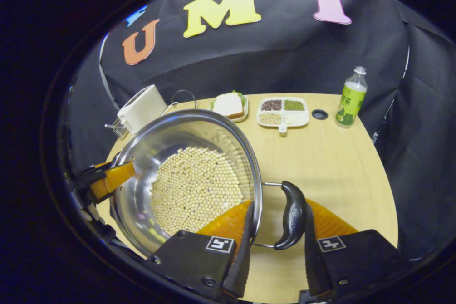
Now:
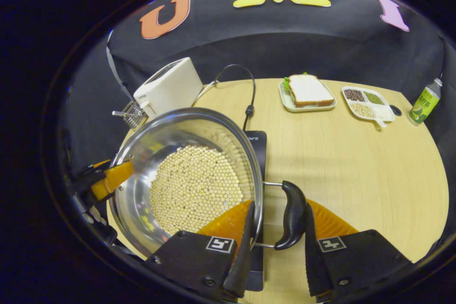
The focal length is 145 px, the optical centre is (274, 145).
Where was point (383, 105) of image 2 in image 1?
[302, 111]
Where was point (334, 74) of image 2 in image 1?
[272, 87]
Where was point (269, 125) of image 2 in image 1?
hidden
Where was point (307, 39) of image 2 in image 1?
[242, 59]
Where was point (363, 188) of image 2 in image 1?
hidden
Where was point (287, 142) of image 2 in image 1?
hidden
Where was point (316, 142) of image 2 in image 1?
hidden
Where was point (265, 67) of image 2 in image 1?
[212, 87]
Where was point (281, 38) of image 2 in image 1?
[221, 62]
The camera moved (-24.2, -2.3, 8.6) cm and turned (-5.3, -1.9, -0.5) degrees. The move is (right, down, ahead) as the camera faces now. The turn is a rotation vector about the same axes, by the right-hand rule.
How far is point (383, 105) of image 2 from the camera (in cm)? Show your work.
Match in image 1: (302, 111)
Lens distortion: too large to triangulate
Depth ≈ 34.9 cm
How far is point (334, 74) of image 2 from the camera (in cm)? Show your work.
Match in image 1: (272, 87)
Lens distortion: too large to triangulate
Depth ≈ 52.6 cm
